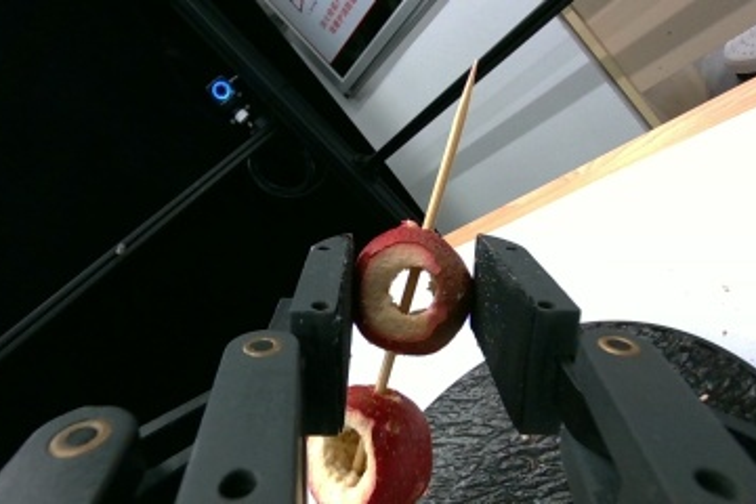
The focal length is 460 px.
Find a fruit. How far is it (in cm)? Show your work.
Location: (408, 246)
Opposite edges: (412, 354), (416, 226)
Size in pixels = √((416 - 412)² + (354 - 226)²) = 128 px
Actual size ≈ 3.2 cm
Depth = focal length × actual size / size in pixels = 460 × 3.2 / 128 = 11.5 cm
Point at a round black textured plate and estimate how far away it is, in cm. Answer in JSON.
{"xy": [496, 467], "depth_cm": 21.7}
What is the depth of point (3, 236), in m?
1.125
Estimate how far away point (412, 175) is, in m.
1.983
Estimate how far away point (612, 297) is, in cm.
26.3
